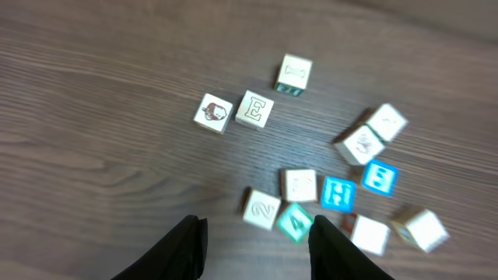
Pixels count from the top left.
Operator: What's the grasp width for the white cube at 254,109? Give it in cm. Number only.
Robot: 2.9
